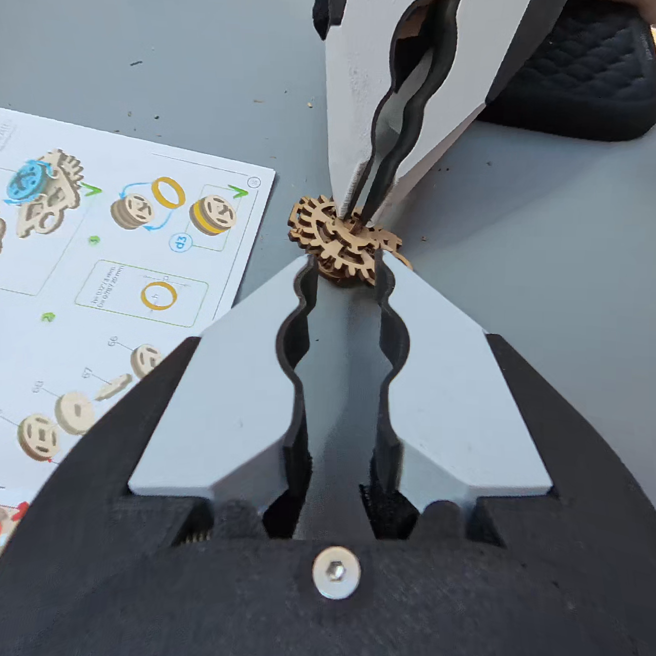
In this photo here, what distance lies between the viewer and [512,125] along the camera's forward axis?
0.22m

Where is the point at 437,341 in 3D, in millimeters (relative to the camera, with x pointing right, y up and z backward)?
(25, -2, -92)

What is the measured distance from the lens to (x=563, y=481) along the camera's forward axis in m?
0.07

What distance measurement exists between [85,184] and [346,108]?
127 mm

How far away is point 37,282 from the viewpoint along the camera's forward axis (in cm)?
16.8

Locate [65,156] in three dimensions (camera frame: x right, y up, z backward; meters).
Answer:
(-0.122, 0.082, -0.188)

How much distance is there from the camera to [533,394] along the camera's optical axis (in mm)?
79

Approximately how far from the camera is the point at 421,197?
20.0 cm

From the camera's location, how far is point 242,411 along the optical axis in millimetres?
79

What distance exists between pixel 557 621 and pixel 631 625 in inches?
0.43

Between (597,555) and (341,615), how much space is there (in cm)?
3.6

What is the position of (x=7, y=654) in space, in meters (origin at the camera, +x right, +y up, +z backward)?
(-0.037, -0.037, -0.053)

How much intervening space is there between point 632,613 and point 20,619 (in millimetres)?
76

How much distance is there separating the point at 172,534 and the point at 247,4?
28.5 cm

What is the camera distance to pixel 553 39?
0.719 feet

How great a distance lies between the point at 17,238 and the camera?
0.17 m

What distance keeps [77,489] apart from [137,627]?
0.089ft

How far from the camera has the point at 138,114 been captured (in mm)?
200
